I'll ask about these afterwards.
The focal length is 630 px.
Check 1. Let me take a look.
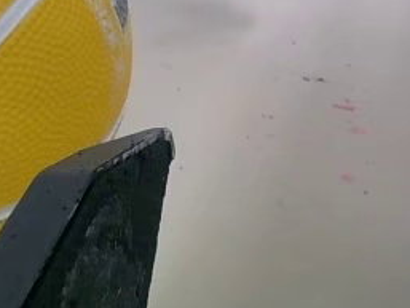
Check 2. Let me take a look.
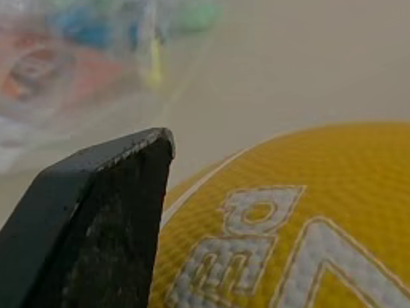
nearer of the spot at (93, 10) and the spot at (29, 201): The spot at (29, 201).
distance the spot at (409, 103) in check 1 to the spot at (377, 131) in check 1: 33 mm.
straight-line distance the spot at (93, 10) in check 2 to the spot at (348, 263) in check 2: 396 mm.
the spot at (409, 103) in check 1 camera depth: 329 mm.
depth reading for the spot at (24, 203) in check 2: 74 mm.
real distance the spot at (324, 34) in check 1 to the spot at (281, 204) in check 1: 144 mm.
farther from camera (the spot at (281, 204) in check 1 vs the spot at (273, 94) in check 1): The spot at (273, 94) in check 1.
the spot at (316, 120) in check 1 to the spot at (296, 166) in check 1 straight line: 36 mm.
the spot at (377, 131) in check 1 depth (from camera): 311 mm.
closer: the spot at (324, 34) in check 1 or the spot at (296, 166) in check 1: The spot at (296, 166) in check 1.
